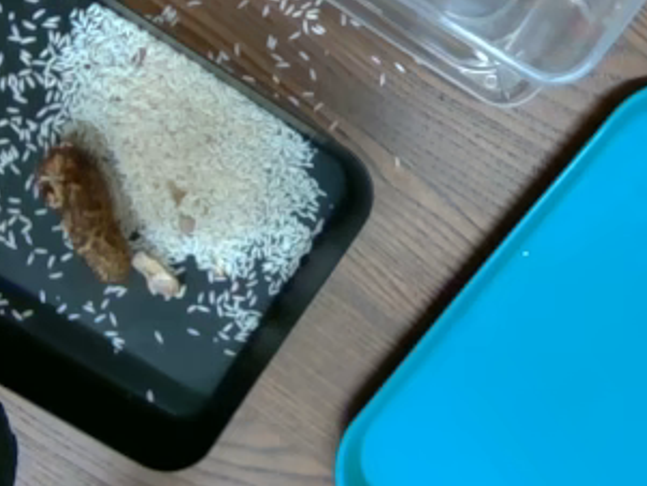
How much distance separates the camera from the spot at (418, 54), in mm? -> 351
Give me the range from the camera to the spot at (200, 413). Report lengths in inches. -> 15.3
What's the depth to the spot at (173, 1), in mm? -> 342
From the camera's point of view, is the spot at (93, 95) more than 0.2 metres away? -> Yes
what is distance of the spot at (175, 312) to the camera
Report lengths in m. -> 0.376
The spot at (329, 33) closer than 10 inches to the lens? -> No
